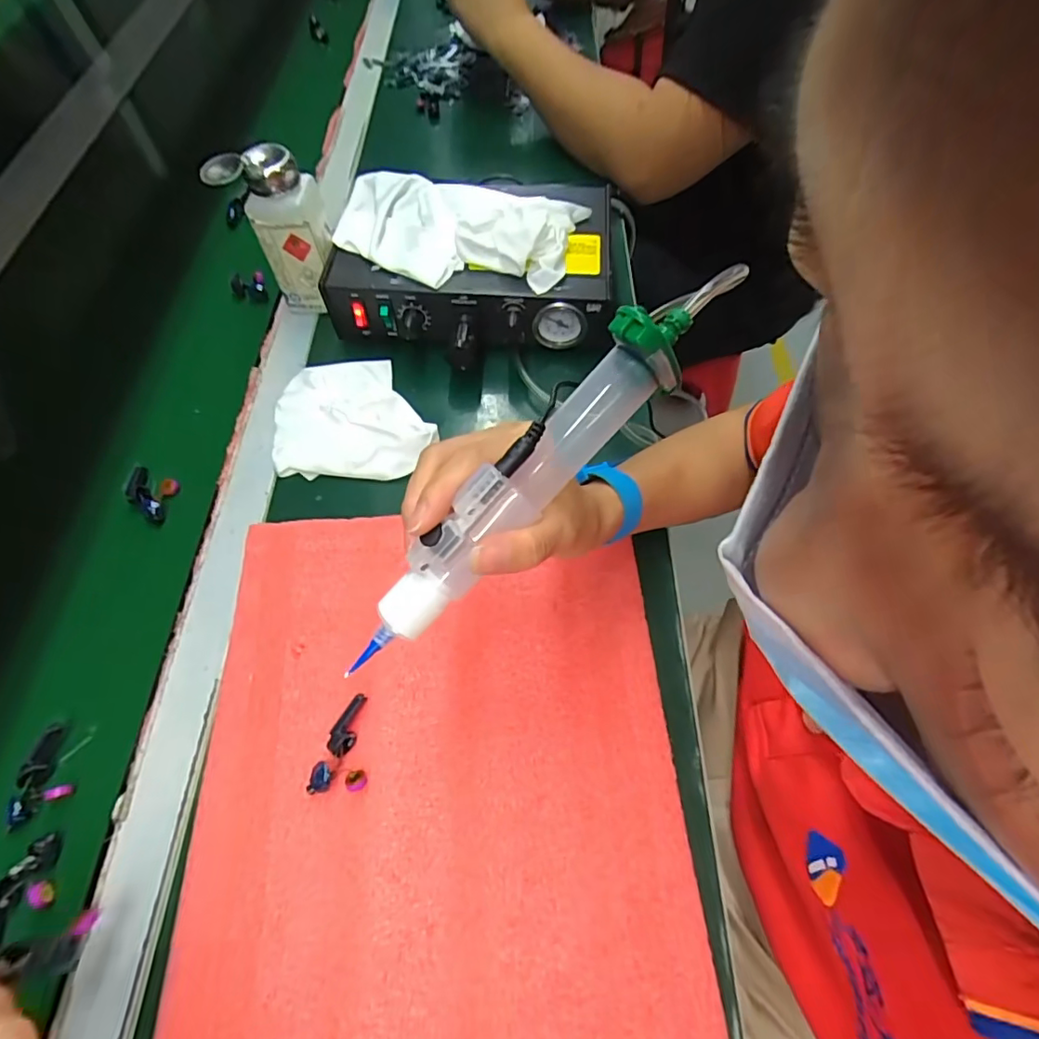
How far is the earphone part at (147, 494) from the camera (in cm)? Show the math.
Opposite edges: (131, 472), (177, 495)
Real size ~ 3.9 cm
Apparent size = sqrt((177 - 131)**2 + (495 - 472)**2) = 51 px
Focal length ~ 550 px
Distance from the camera = focal length * real size / apparent size = 550 * 3.9 / 51 = 42.1 cm
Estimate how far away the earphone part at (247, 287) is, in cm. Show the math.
Opposite edges: (230, 287), (266, 287)
Real size ~ 3.5 cm
Apparent size = 266 - 230 = 36 px
Distance from the camera = focal length * real size / apparent size = 550 * 3.5 / 36 = 53.5 cm
